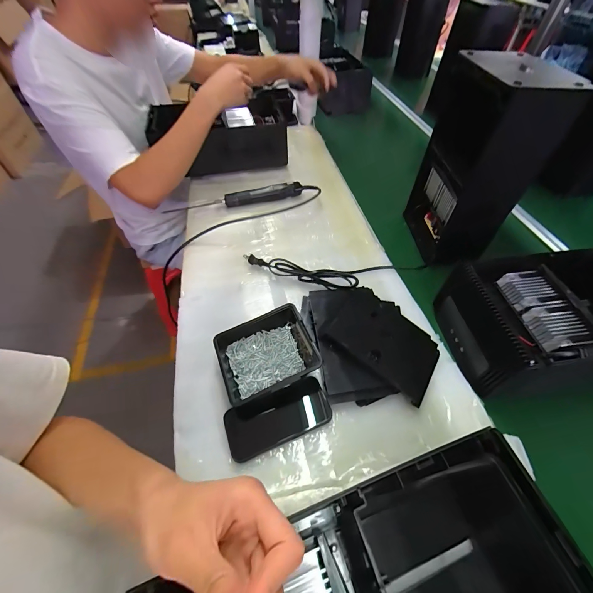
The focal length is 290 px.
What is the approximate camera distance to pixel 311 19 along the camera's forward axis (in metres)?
0.869

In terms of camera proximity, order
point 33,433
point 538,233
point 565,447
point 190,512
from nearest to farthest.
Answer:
point 190,512 → point 33,433 → point 565,447 → point 538,233

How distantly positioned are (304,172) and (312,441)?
856 mm

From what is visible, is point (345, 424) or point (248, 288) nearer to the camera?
point (345, 424)

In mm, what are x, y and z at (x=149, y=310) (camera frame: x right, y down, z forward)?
(-712, 65, 1476)

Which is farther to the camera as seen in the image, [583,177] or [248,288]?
[583,177]

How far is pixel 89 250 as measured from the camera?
1695 millimetres

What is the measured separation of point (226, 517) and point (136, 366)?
1372 mm

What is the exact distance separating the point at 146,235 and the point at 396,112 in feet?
3.781

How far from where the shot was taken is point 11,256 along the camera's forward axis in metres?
1.817

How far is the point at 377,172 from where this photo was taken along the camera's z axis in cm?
141.7

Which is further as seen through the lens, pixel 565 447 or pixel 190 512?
pixel 565 447

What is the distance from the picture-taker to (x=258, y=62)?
0.739m

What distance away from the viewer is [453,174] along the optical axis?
557 millimetres

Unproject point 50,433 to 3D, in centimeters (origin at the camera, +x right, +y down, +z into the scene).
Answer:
(-26.5, 14.8, 33.9)

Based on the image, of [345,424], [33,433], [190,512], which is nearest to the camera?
[190,512]

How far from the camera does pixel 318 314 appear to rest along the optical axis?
0.499 meters

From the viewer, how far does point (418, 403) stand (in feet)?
1.463

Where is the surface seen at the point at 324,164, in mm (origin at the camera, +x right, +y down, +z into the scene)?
(101, -477, 1029)

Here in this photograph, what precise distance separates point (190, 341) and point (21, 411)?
25.1cm

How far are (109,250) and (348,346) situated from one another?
1.623 metres

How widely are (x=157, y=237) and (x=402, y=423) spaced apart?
2.913ft

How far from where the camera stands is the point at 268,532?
0.182m
